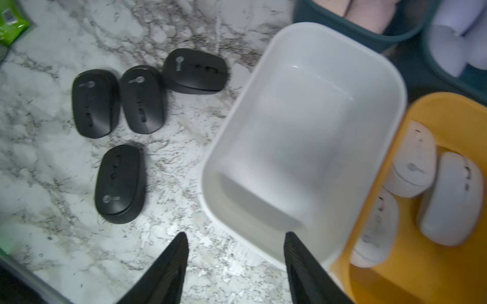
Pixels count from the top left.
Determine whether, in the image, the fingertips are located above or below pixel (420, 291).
In the image, the fingertips are above pixel (420, 291).
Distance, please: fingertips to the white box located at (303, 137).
19.6 cm, roughly.
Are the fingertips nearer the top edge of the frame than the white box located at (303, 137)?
No.
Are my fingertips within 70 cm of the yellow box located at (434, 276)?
yes
